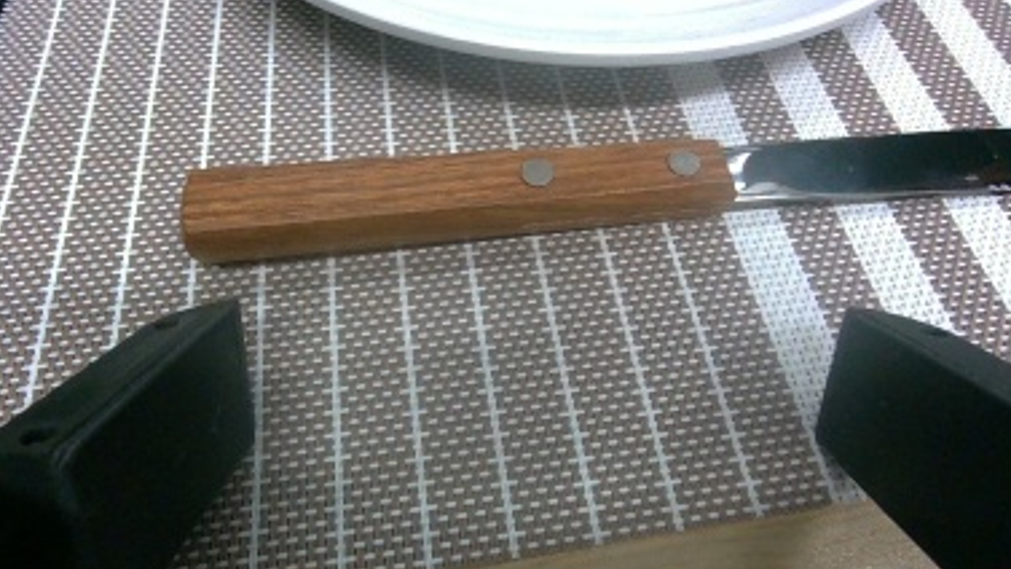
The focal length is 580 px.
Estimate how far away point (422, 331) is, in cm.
10.3
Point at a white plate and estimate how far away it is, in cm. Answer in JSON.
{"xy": [599, 25], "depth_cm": 12.3}
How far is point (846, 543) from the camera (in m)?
0.09
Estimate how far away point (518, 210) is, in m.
0.10
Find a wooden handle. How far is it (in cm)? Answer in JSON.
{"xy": [368, 205], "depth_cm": 10.1}
